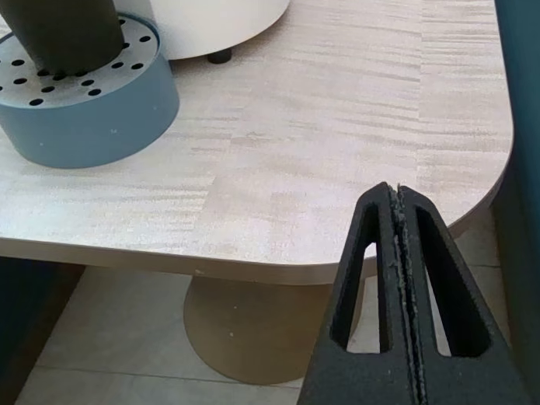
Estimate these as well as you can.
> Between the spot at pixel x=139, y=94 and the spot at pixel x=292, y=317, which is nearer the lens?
spot at pixel x=139, y=94
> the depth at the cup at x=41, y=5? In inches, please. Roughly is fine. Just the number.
13
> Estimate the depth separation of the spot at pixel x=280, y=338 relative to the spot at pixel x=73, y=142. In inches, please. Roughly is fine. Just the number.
28
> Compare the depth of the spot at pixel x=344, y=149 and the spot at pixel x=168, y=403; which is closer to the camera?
spot at pixel x=344, y=149
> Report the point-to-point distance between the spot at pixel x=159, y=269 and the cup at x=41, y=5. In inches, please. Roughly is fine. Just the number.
7
